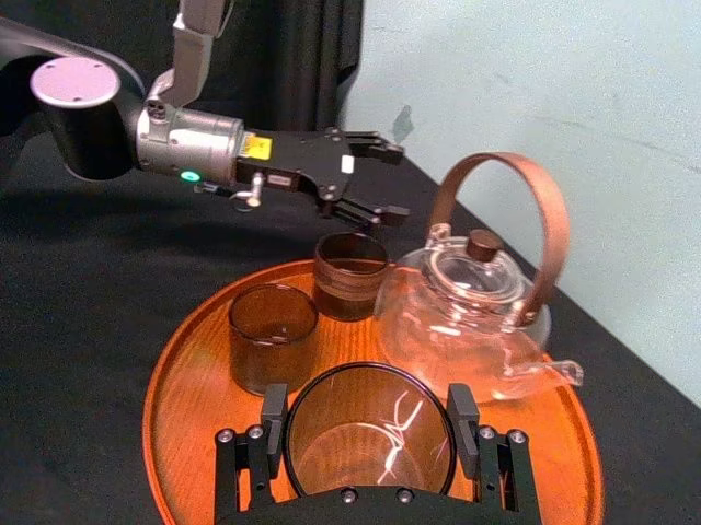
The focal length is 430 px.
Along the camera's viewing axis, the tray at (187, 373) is 0.333 metres out.
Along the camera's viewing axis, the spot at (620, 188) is 0.447 metres out.
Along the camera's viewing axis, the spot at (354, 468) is 0.192 metres out.
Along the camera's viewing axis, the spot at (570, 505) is 0.289 metres out.
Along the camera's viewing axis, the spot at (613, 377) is 0.404 metres out.
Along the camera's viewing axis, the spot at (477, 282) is 0.329 metres out.
